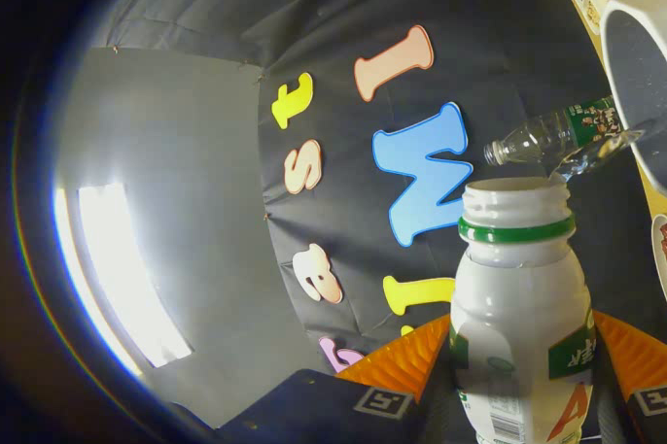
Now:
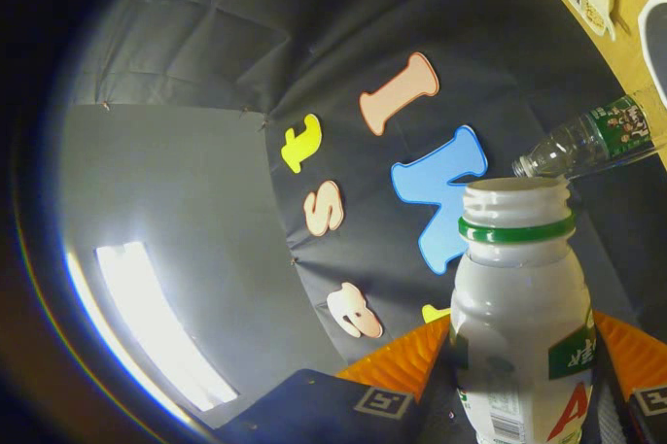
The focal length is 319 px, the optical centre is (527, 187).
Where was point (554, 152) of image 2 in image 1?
[527, 141]
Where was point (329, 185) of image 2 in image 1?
[311, 144]
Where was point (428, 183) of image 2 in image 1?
[407, 154]
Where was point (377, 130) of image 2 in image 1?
[366, 96]
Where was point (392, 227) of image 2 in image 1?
[366, 194]
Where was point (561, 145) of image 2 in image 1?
[534, 136]
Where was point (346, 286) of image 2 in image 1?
[313, 247]
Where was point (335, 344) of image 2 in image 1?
[295, 306]
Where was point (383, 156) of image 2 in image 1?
[368, 122]
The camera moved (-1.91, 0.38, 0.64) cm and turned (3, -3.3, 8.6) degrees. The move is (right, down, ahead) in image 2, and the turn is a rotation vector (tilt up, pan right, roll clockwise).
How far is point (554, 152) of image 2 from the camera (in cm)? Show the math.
In image 1: (527, 141)
Lens distortion: too large to triangulate
Estimated depth ≈ 32.9 cm
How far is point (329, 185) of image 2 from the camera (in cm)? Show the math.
In image 1: (311, 144)
Lens distortion: too large to triangulate
Estimated depth ≈ 96.5 cm
